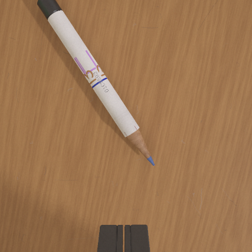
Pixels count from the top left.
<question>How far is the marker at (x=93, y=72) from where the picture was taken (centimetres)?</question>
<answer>The depth is 19.8 cm.</answer>
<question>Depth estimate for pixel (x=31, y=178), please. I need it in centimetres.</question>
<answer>I'd say 21.9 cm.</answer>
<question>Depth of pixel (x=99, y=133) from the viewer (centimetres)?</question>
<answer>I'd estimate 21.4 cm.</answer>
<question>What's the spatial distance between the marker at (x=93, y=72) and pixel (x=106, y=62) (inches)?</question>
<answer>Best guess: 0.7 in.</answer>
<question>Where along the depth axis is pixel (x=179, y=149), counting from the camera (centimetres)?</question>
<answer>21.3 cm.</answer>
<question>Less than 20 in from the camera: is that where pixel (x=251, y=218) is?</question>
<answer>Yes</answer>
